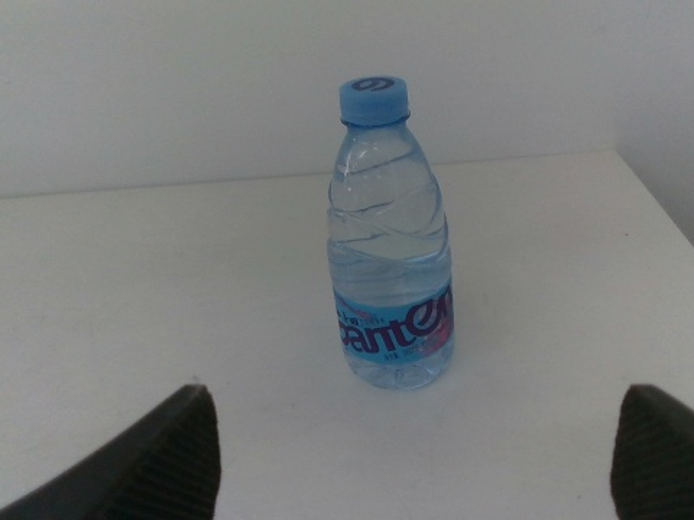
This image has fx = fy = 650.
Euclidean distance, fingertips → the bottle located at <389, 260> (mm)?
205 millimeters
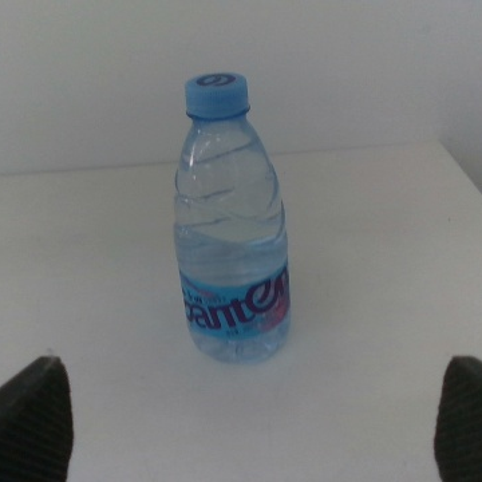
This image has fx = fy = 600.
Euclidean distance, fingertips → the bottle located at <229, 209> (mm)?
205 millimeters
